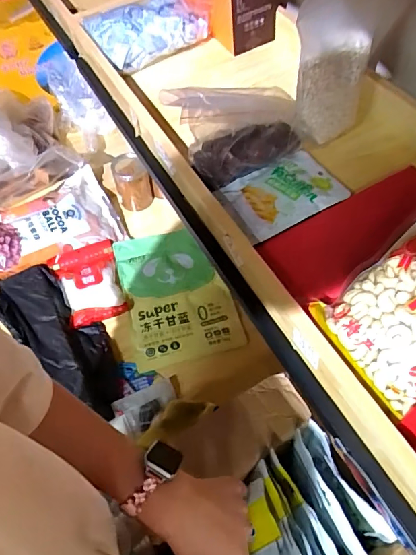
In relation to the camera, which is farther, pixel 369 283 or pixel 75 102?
pixel 75 102

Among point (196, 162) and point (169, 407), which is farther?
point (169, 407)

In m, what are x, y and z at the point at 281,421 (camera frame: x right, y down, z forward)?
(0.097, 0.190, 0.561)

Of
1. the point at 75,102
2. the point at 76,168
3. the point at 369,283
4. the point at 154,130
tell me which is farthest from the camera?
the point at 75,102

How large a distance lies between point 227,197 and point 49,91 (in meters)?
0.942

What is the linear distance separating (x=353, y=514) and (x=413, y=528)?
214 millimetres

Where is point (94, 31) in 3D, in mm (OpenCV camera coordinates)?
(-200, -432, 758)

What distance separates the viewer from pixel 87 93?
1.167 meters

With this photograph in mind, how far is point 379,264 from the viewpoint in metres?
0.424

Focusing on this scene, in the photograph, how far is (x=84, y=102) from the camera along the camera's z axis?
46.82 inches

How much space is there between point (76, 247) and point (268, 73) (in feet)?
1.796

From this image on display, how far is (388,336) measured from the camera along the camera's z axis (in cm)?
39.4

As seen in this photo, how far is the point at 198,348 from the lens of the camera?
868 millimetres

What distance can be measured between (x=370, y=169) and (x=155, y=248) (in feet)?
1.786

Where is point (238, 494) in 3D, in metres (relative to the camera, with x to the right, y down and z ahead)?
(0.030, 0.214, 0.421)

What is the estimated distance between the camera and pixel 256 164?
569 millimetres

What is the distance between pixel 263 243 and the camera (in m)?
0.522

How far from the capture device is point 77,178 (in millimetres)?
1053

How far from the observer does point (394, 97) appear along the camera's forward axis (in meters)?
0.600

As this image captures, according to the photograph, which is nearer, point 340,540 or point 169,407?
point 340,540

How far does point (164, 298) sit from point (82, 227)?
0.867ft

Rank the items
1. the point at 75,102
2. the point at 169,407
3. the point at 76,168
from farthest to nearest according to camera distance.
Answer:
1. the point at 75,102
2. the point at 76,168
3. the point at 169,407

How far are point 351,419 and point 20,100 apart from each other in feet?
4.002
